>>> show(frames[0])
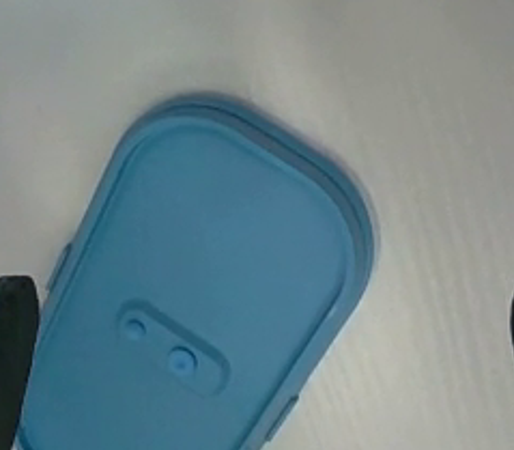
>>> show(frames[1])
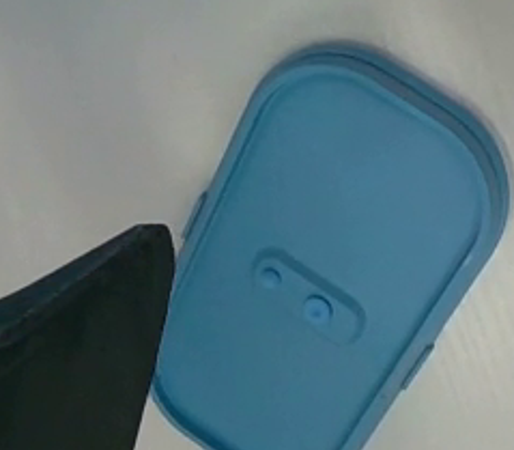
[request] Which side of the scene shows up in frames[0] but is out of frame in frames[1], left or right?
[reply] Right.
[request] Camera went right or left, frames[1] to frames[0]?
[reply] Right.
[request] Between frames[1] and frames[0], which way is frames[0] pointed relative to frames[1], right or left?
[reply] Right.
